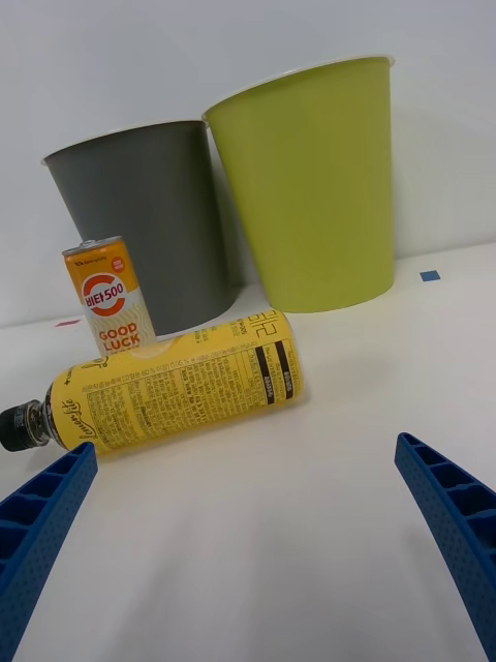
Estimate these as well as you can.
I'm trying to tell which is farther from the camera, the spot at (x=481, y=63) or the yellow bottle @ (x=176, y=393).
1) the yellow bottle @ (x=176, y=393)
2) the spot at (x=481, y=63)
2
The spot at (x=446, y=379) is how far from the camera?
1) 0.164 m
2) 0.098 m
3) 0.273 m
3
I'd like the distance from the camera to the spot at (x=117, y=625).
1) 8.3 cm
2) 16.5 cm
2
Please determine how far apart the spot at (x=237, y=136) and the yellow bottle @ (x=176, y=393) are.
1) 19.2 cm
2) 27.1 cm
2
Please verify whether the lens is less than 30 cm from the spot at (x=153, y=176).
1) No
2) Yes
1
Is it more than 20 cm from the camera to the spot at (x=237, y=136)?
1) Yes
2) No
1
